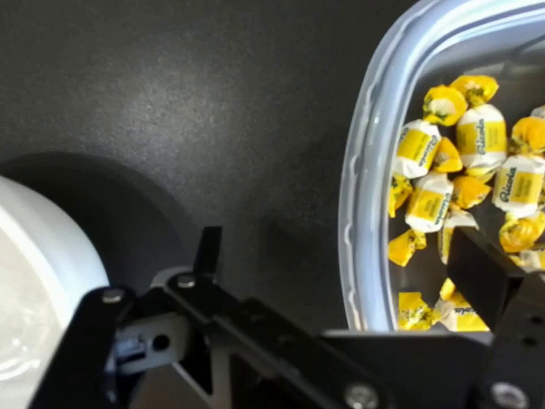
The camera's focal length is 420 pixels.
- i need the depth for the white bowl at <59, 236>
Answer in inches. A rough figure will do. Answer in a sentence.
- From the viewpoint of this photo, the white bowl at <59, 236> is 6 in away.
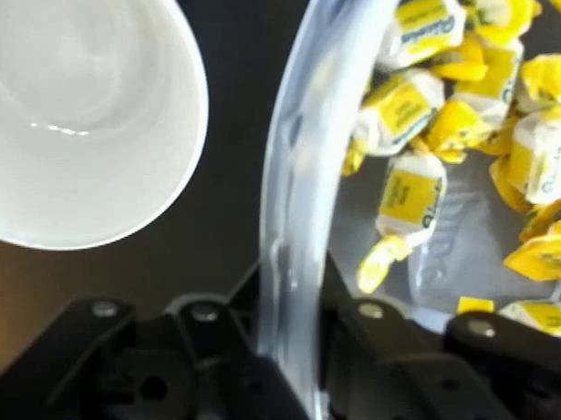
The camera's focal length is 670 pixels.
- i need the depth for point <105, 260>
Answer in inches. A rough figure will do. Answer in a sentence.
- From the viewpoint of this photo, point <105, 260> is 17 in away.
